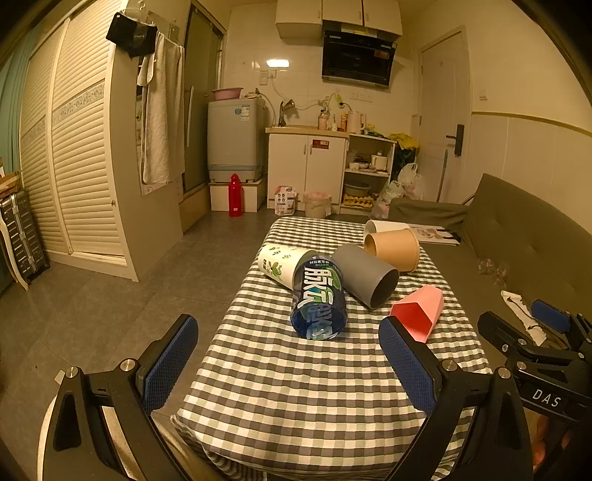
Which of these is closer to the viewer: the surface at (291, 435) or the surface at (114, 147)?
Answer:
surface at (291, 435)
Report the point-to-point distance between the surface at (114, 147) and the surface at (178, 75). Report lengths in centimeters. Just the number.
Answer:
72.2
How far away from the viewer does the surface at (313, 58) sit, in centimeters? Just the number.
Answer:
173.2
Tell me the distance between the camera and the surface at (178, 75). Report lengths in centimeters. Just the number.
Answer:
102.8
